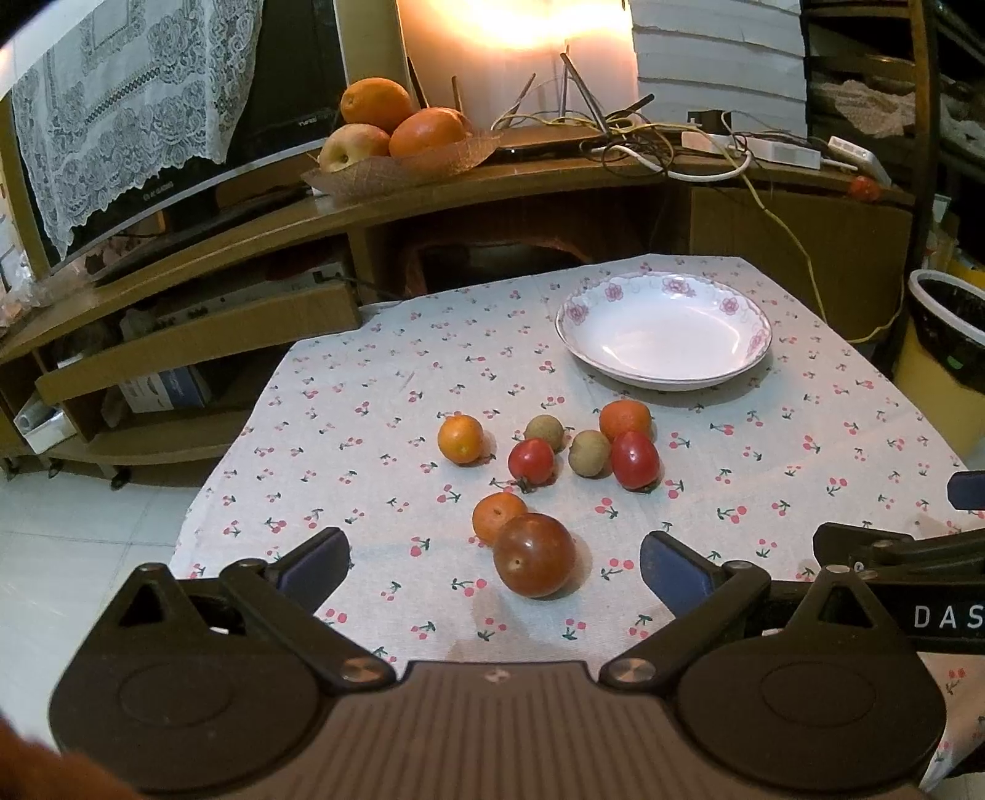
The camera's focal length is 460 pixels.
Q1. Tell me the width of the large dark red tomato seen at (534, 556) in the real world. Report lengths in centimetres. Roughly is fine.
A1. About 4 centimetres

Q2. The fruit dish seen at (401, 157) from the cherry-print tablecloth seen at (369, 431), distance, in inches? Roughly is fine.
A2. About 11 inches

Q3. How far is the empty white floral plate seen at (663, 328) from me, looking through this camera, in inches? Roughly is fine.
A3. About 15 inches

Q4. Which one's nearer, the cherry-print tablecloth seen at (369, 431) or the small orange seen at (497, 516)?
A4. The small orange

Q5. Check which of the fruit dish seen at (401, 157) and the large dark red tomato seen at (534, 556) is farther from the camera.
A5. The fruit dish

